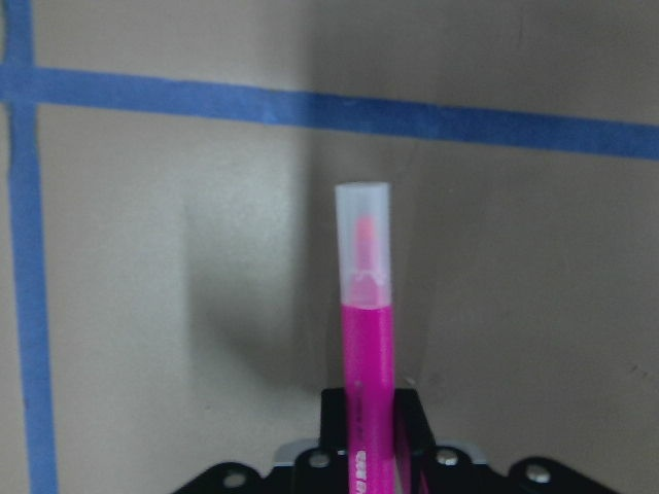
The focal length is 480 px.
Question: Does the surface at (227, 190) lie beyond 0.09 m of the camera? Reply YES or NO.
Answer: YES

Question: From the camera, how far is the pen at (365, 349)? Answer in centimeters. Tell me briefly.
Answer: Measured from the camera, the pen at (365, 349) is 14.0 cm away.

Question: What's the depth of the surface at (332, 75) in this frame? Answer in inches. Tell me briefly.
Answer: Along the camera's viewing axis, the surface at (332, 75) is 5.5 in out.

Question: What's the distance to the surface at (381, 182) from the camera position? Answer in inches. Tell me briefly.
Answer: The surface at (381, 182) appears at a camera distance of 5.8 in.

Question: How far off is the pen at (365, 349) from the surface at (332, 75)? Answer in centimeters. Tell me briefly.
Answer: The Euclidean distance from the surface at (332, 75) to the pen at (365, 349) measures 8.0 cm.

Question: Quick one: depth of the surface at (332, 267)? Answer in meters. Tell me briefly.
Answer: The surface at (332, 267) appears at a camera distance of 0.155 m.

